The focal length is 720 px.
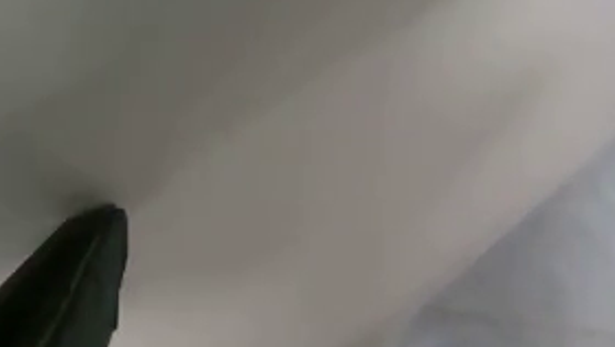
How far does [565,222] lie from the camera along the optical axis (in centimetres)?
67.6

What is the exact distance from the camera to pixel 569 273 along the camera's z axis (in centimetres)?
66.7

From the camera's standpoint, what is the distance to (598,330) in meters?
0.650

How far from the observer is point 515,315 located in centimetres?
67.6

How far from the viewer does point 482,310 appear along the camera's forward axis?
68.7 centimetres
